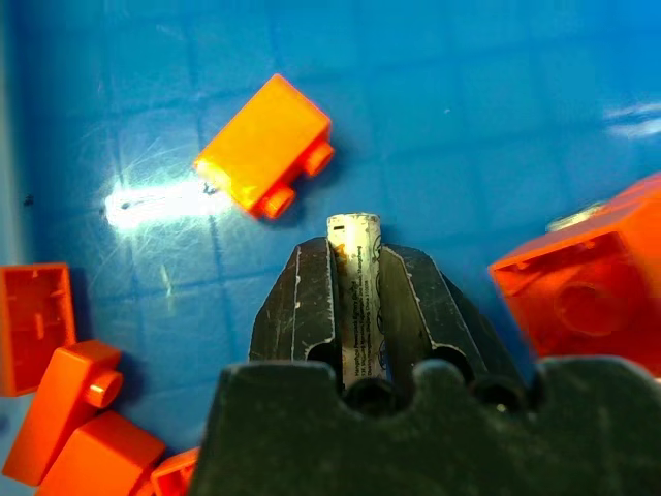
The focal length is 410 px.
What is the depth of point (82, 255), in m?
0.110
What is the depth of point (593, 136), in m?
0.119
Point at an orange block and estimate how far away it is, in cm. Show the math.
Position in the image: (274, 142)
Endpoints: (230, 194), (313, 105)
Span in the image = √((313 - 230)² + (194 - 105)²) = 122 px
True span ≈ 3.0 cm
Distance from the camera = focal length · true span / span in the image = 410 · 3.0 / 122 = 10.1 cm
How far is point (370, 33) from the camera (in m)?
0.122
